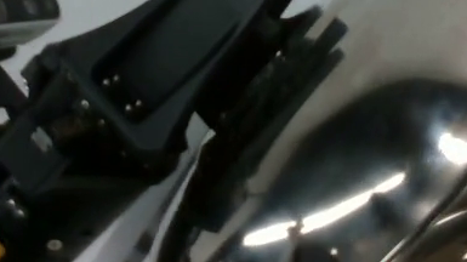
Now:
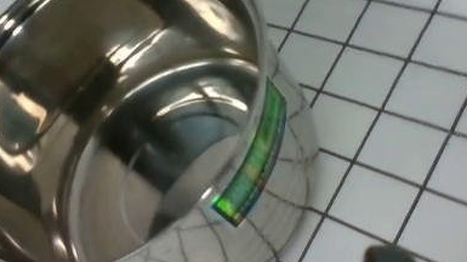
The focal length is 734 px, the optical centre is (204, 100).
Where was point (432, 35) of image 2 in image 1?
out of view
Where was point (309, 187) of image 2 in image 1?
out of view
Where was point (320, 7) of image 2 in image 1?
out of view
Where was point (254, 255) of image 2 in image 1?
out of view
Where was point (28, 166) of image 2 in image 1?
out of view
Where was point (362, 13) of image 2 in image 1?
out of view
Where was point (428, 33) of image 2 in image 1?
out of view
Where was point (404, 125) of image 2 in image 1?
out of view
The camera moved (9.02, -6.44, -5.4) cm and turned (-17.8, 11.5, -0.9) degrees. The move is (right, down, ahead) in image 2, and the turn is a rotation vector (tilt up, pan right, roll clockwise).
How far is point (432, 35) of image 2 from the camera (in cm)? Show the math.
In image 1: out of view, so can't triangulate
Depth by eye ≈ 50.3 cm
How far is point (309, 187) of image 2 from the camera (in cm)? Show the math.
In image 1: out of view, so can't triangulate
Depth by eye ≈ 47.3 cm
